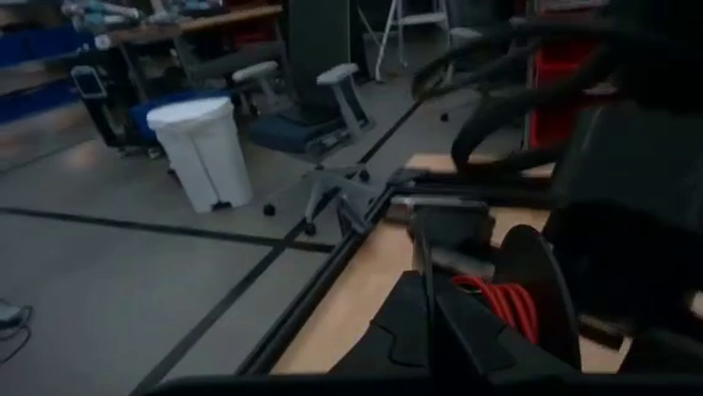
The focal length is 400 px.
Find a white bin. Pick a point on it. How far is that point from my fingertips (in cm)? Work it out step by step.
Where the fingertips would meet: at (432, 294), depth: about 11.0 cm
White bin: at (194, 128), depth: about 215.9 cm
Ahead = object depth - fingertip depth = 215.9 - 11.0 = 204.9 cm
Right of the fingertips: about -110.9 cm
Down from the fingertips: about -54.5 cm
Straight-line distance = sqrt(ahead^2 + right^2 + down^2) = sqrt(204.9^2 + (-110.9)^2 + (-54.5)^2) = 239.3 cm
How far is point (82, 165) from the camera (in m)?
3.53
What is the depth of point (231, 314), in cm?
162.8
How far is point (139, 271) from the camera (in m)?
2.00
